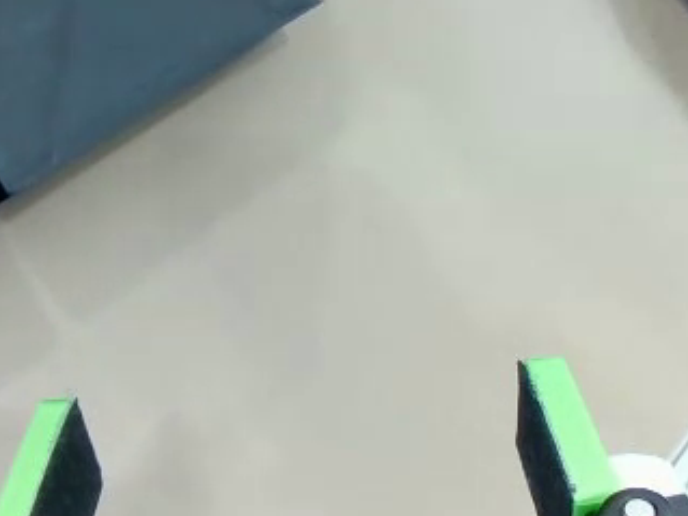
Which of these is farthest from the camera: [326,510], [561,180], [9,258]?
[561,180]

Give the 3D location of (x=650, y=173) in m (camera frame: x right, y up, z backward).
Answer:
(0.243, 0.062, -0.588)

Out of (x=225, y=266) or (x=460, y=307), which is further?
(x=460, y=307)

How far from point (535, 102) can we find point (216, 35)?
0.856ft

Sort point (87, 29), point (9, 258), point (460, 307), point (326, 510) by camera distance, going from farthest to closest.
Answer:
point (460, 307), point (326, 510), point (9, 258), point (87, 29)

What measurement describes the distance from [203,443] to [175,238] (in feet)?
0.385

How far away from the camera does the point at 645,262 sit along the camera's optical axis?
565mm

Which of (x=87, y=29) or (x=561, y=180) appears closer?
(x=87, y=29)

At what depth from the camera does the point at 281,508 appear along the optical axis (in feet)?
1.407

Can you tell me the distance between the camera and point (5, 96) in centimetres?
35.3

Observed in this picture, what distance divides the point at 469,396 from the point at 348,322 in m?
0.092

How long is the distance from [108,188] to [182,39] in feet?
0.318

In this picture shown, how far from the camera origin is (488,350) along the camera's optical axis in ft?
1.636

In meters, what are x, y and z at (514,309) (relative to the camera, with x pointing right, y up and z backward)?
(0.113, -0.035, -0.513)

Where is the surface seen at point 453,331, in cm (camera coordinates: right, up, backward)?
(7.0, -4.7, -49.3)

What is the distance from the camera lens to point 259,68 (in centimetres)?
48.6

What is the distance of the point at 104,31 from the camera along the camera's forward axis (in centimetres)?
37.8

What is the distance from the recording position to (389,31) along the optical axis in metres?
0.529

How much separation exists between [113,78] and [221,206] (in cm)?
10.7

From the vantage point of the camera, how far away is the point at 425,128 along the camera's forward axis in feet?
1.709

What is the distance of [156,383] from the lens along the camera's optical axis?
1.376 feet

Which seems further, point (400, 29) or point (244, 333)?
point (400, 29)

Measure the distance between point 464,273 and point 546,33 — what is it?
0.705ft
